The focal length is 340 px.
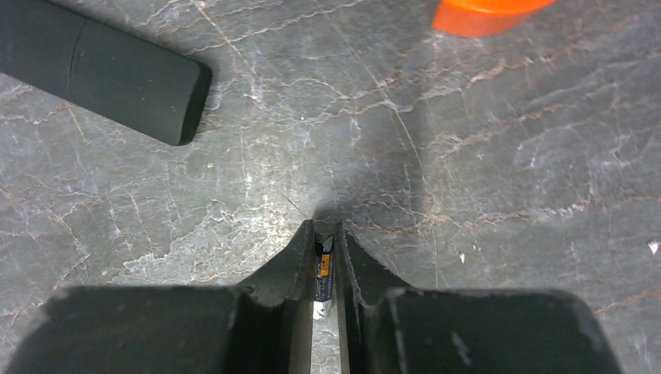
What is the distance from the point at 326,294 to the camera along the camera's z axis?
0.522 ft

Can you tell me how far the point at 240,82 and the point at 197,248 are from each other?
84 millimetres

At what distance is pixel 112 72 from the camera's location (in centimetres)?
14.3

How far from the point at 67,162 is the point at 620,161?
25.0 cm

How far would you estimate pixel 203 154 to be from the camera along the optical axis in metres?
0.16

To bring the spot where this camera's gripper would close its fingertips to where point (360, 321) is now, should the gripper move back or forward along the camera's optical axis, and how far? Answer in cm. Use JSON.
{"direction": "back", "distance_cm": 9.6}

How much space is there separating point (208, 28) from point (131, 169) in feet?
0.26

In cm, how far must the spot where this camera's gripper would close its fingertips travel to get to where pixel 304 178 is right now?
2.3

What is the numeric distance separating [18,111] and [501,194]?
234 millimetres

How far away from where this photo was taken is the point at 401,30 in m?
0.13

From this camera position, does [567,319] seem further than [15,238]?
No

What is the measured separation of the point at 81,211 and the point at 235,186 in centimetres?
8.9

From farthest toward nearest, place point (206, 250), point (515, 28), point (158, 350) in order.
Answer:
point (206, 250) → point (515, 28) → point (158, 350)

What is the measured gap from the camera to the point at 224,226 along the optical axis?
163mm

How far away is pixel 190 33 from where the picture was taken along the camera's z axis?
0.479ft

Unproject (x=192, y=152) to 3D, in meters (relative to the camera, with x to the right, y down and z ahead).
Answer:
(-0.064, -0.017, 0.158)

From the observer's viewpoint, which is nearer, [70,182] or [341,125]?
[341,125]

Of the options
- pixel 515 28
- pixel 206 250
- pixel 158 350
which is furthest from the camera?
pixel 206 250

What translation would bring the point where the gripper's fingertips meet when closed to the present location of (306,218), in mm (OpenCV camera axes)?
(-9, -3, 6)

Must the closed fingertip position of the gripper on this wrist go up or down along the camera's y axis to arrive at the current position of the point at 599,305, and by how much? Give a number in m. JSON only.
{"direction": "down", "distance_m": 0.033}

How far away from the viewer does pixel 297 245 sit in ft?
0.37

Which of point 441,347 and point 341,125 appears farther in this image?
point 341,125

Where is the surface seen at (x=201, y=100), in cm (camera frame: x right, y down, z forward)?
(-5.6, -3.8, 14.7)

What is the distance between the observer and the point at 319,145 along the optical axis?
0.15 meters

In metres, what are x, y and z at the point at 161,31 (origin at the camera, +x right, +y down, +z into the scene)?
(-0.074, -0.069, 0.148)

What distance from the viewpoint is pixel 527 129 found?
5.19 inches

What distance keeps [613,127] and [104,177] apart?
22.6cm
